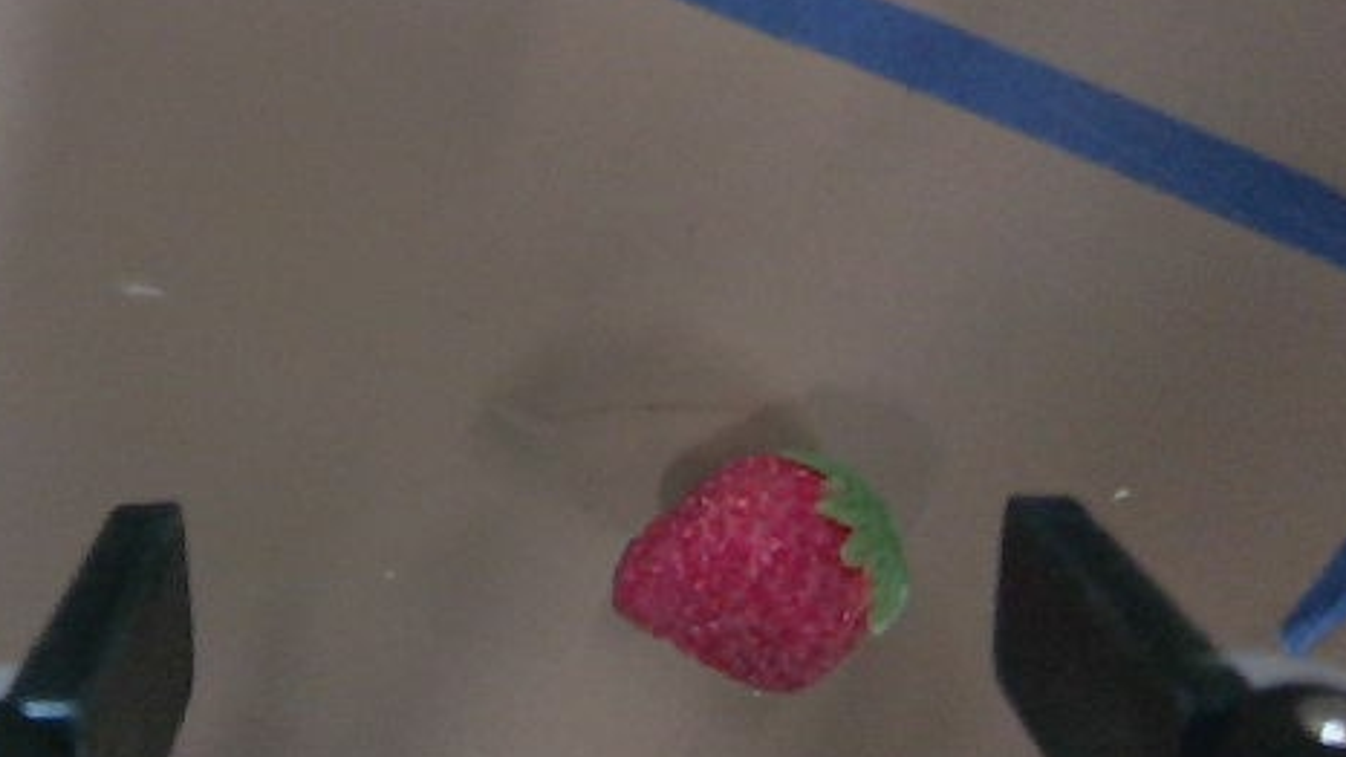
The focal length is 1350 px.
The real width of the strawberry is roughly 0.03 m.
